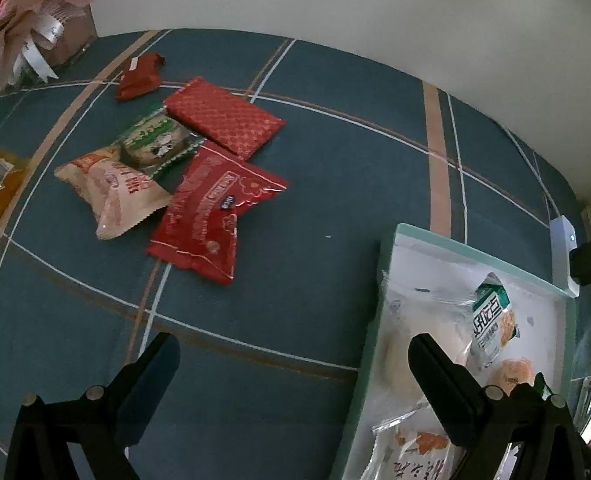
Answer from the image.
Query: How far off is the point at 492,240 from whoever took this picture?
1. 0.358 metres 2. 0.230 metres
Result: 2
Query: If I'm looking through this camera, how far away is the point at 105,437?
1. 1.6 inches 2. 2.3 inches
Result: 1
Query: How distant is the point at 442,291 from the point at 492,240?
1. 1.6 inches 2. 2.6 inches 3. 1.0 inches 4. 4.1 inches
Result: 4
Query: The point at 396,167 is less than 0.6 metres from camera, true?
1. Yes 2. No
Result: 1
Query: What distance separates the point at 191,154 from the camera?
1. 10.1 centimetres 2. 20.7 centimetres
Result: 2
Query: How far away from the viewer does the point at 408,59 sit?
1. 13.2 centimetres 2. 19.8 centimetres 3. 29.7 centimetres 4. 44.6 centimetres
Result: 3
